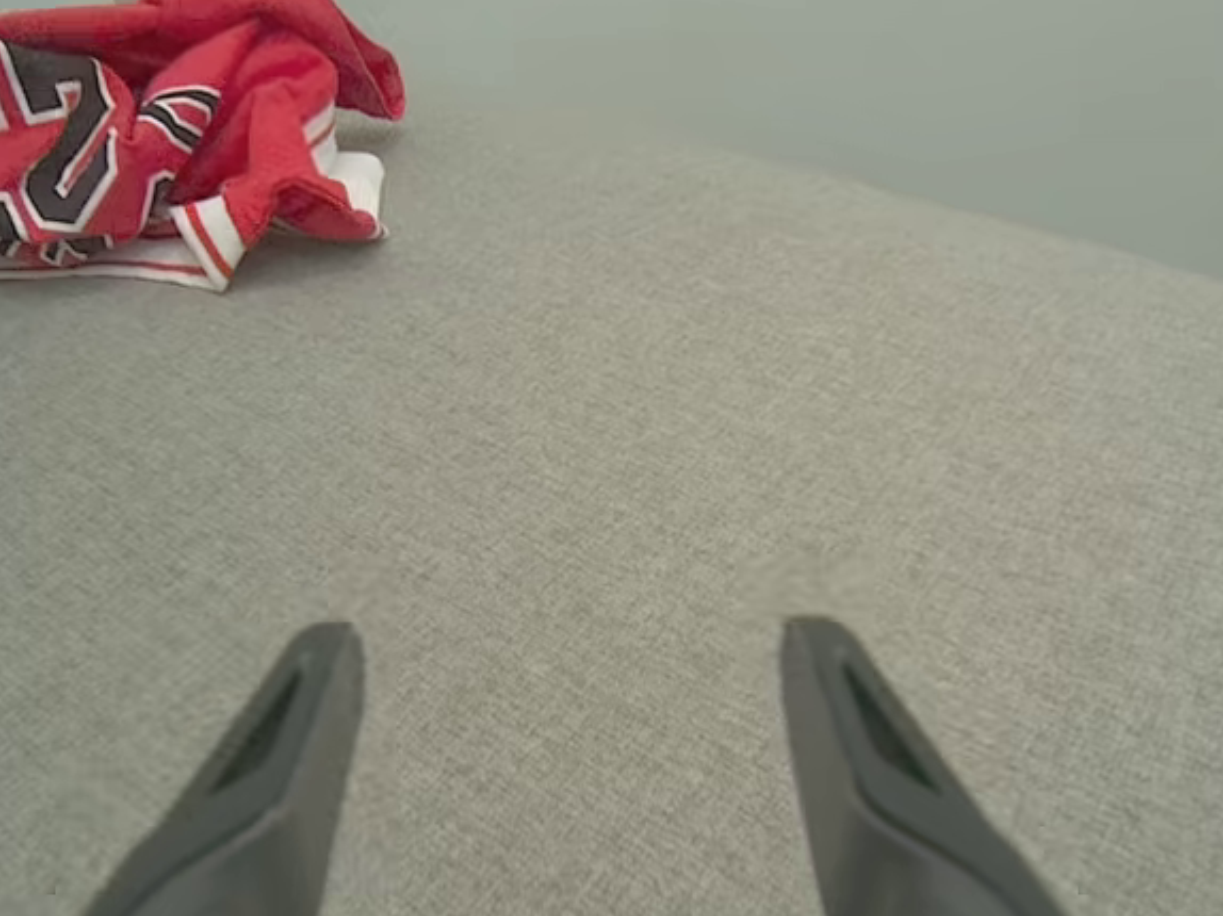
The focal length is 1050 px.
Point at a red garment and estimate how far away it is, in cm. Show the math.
Position in the image: (82, 137)
Opposite edges: (88, 6), (104, 272)
Size in pixels = sqrt((104 - 88)**2 + (272 - 6)**2) = 266 px
Actual size ~ 8.9 cm
Depth = focal length * actual size / size in pixels = 1050 * 8.9 / 266 = 35.1 cm
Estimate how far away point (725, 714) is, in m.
0.212
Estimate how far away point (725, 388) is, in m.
0.290
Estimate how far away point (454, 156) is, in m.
0.427
